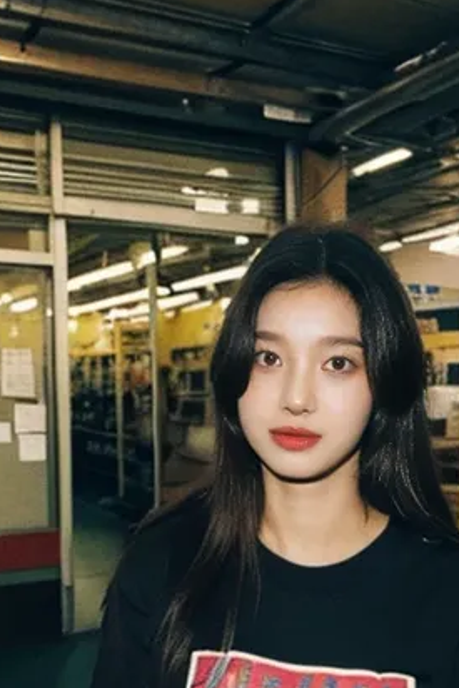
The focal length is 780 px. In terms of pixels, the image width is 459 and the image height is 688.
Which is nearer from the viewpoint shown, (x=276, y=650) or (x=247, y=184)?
(x=276, y=650)

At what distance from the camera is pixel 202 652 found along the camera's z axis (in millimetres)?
1053

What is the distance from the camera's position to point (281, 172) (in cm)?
569

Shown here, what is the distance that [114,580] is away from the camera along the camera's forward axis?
115cm

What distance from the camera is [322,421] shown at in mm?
1051

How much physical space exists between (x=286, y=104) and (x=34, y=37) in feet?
5.04

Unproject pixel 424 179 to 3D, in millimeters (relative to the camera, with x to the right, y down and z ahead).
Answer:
(1914, -1601, 7671)

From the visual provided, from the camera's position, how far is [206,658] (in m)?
1.05

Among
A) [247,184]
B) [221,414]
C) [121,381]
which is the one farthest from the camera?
[121,381]

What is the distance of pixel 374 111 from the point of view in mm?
4717

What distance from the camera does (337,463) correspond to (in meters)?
1.07

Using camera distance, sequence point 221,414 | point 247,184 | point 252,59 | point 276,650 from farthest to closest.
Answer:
1. point 247,184
2. point 252,59
3. point 221,414
4. point 276,650

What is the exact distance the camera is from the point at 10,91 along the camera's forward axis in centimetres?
466

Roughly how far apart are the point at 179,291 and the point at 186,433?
2.12m

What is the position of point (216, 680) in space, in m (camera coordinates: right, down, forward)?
(-0.02, 0.45, 1.03)

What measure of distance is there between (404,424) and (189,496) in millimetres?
371

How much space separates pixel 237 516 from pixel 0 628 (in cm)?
401

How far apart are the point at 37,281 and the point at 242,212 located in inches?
59.8

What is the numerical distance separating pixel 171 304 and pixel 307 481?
29.5 ft

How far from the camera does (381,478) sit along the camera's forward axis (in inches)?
46.4

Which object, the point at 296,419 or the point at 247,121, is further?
the point at 247,121

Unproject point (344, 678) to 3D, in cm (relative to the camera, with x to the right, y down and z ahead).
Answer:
(15, 44, 99)

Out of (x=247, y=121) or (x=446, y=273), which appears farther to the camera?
(x=446, y=273)
